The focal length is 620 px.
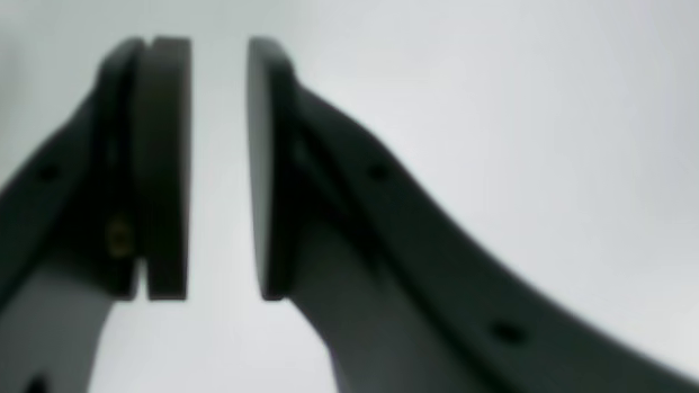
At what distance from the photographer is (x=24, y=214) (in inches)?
2.73

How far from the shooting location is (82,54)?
183 millimetres

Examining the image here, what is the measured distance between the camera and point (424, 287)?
0.223 ft

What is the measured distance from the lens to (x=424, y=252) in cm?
7.3

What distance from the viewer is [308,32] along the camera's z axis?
0.222m

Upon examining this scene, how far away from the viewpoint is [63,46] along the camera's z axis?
0.180 m
